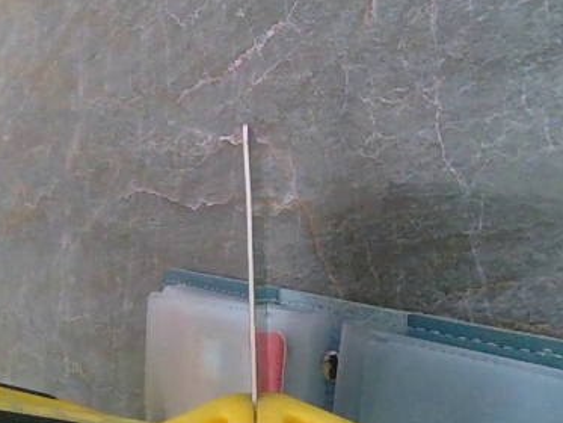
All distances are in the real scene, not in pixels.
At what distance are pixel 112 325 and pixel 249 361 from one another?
0.101 meters

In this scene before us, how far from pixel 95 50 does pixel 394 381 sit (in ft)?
0.715

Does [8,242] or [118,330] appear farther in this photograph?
[8,242]

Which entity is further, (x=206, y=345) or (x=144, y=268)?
(x=144, y=268)

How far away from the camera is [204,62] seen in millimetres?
205

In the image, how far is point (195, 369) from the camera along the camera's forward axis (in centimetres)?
16.6

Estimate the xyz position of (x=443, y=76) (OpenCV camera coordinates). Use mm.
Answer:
(36, -30, 132)

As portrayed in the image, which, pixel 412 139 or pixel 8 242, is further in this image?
pixel 8 242

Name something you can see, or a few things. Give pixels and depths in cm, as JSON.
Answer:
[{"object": "credit card", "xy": [249, 236], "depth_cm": 17.4}]

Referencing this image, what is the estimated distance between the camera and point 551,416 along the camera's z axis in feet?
0.346

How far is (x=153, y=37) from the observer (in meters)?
0.235

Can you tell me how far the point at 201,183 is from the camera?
197mm

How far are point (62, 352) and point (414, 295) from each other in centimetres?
18.9

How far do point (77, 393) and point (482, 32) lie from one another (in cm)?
21.0

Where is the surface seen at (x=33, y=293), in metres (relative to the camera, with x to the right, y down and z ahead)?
(-0.126, 0.042, 0.296)

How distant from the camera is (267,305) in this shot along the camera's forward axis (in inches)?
6.14

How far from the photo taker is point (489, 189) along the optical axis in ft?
0.398

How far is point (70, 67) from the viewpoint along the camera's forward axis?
0.297 metres
